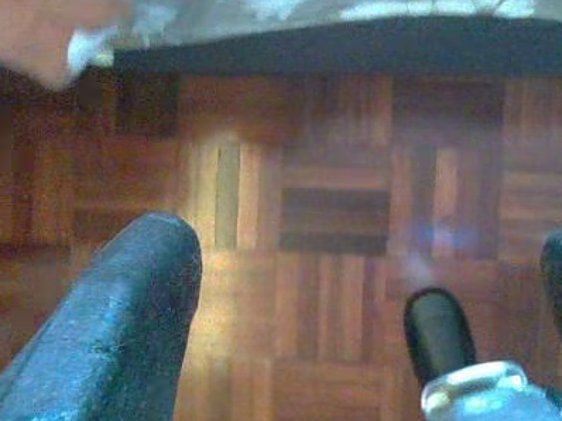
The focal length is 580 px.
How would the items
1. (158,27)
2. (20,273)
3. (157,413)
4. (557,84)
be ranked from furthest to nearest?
(20,273) > (557,84) > (158,27) > (157,413)

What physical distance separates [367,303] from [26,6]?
1.591 ft

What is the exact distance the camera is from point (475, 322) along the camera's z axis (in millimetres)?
644

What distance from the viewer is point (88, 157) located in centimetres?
70.3

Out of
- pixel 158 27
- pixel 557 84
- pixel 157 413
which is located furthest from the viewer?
pixel 557 84

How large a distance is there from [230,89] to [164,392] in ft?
2.044

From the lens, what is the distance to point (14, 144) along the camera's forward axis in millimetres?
714

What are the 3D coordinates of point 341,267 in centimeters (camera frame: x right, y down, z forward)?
(7.1, 6.7, 66.6)

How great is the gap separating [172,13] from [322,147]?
305mm

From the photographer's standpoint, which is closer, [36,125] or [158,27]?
[158,27]

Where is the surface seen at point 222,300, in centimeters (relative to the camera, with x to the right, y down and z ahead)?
(-6.9, 10.7, 68.7)

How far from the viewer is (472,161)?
642 millimetres

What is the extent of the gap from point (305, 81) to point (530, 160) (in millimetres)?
276

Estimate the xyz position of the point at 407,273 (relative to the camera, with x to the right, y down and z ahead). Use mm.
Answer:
(148, 73, 654)

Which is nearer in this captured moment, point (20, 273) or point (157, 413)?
point (157, 413)

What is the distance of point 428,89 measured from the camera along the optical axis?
25.45 inches

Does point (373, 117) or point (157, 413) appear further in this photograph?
point (373, 117)

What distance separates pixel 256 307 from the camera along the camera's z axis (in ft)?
2.234

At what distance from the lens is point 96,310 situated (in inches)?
2.71

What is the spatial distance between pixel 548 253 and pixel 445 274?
573mm

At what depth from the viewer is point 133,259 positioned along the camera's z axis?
0.082 m

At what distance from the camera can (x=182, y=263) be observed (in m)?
0.091

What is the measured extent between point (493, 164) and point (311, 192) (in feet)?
0.703
